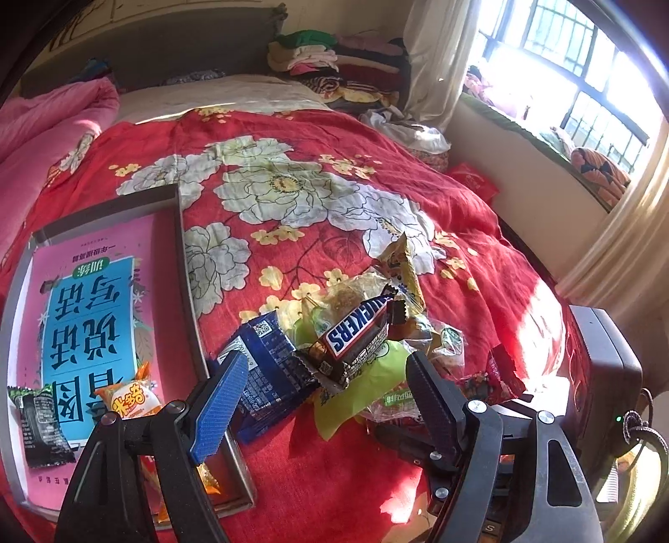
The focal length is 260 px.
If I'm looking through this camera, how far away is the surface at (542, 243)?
About 1121 millimetres.
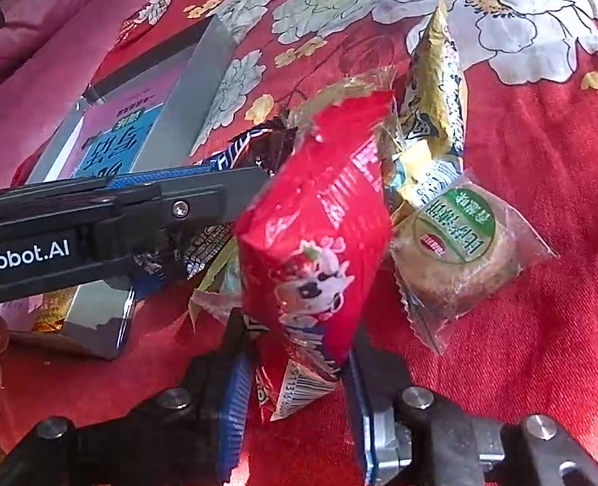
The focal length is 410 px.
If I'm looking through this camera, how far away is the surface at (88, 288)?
About 195 millimetres.
